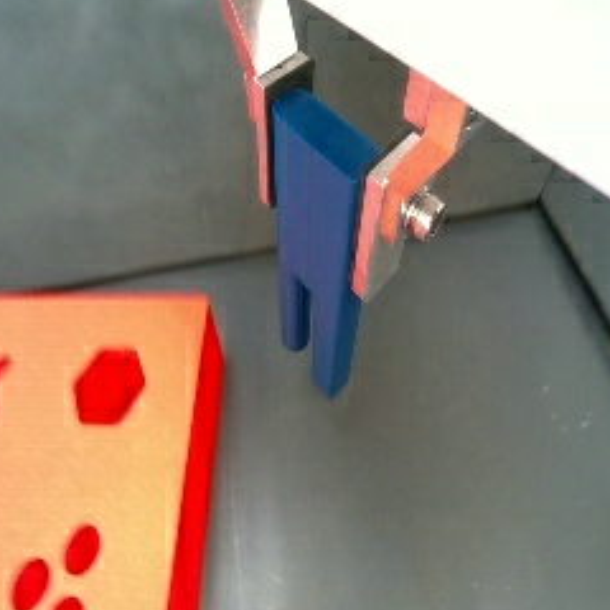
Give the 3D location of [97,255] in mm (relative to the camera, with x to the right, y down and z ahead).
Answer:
(-146, -26, 277)

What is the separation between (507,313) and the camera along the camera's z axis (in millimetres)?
271

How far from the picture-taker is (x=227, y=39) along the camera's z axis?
0.865ft

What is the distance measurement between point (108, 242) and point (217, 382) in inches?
4.61

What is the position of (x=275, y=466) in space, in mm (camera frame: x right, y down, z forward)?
(-17, 69, 226)

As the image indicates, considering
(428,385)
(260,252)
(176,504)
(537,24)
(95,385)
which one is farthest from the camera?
(260,252)

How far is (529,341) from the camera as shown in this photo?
26.1 cm

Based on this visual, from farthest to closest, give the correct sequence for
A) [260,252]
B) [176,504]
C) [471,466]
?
1. [260,252]
2. [471,466]
3. [176,504]

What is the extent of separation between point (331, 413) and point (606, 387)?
0.559 ft

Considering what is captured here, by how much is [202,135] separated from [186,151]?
0.043 ft

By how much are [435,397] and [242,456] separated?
119 mm

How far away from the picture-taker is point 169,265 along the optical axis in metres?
0.284

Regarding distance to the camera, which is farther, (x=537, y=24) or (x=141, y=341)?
(x=141, y=341)

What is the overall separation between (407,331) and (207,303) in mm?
132

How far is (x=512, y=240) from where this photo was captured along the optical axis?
0.988 feet

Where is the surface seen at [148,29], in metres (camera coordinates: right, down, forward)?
(-0.102, -0.135, 0.257)

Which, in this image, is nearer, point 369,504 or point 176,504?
point 176,504

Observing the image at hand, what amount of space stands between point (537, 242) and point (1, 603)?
35.0 centimetres

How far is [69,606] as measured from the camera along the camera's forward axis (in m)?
0.151

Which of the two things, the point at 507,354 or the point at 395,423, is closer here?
the point at 395,423

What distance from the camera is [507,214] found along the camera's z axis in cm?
31.3

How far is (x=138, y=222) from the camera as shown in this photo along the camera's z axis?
0.905 feet

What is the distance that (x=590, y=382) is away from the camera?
0.247m
